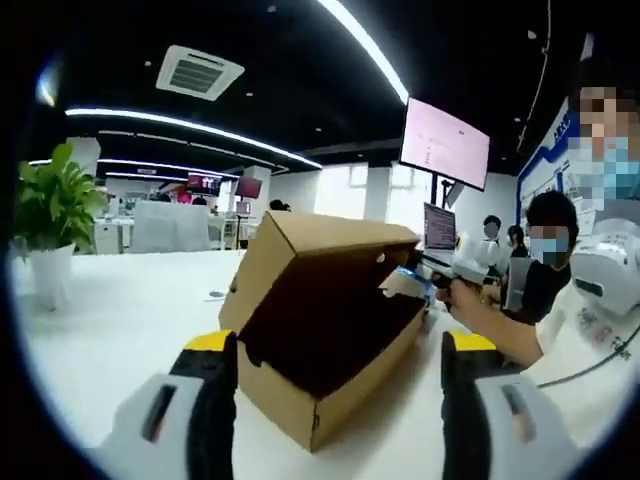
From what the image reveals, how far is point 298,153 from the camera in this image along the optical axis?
4908 mm

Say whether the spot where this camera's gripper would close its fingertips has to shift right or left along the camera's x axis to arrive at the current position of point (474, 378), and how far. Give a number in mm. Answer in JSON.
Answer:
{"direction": "right", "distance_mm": 58}

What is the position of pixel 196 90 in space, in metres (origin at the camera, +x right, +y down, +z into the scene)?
(-1.741, -1.911, 1.675)

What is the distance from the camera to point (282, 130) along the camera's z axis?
11.963 feet

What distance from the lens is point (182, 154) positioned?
4206 millimetres

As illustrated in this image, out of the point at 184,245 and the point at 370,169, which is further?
the point at 370,169

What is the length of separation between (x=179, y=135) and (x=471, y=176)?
5.26 m

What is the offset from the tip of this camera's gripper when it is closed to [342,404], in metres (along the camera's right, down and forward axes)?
(0.009, 0.094, 0.024)

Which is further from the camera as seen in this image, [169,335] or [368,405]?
[169,335]

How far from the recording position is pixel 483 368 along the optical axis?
0.198 ft

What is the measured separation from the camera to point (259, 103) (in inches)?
100.01

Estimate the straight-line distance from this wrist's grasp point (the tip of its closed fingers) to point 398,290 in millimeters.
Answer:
341

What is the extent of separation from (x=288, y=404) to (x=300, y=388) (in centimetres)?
2.9

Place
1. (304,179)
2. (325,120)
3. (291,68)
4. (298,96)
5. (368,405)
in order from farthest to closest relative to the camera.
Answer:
(304,179) > (325,120) > (298,96) > (291,68) > (368,405)

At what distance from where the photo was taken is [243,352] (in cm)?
16.2

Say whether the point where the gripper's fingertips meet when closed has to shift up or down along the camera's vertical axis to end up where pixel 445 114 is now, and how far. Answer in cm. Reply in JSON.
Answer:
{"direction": "up", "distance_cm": 73.2}

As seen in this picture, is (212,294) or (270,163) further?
(270,163)

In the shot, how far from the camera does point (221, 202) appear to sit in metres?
5.03

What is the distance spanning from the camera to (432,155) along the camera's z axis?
90.6 centimetres

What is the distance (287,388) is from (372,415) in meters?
0.13

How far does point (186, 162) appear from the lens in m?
4.50

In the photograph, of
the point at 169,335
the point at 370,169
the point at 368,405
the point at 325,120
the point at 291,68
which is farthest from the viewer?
the point at 370,169

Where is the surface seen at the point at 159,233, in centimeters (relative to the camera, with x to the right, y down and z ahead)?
(-87.5, -4.6, 77.8)

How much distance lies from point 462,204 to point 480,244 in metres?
4.64

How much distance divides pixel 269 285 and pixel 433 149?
1062 millimetres

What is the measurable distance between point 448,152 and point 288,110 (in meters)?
2.88

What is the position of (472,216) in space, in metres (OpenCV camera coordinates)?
(3.037, -0.581, 3.923)
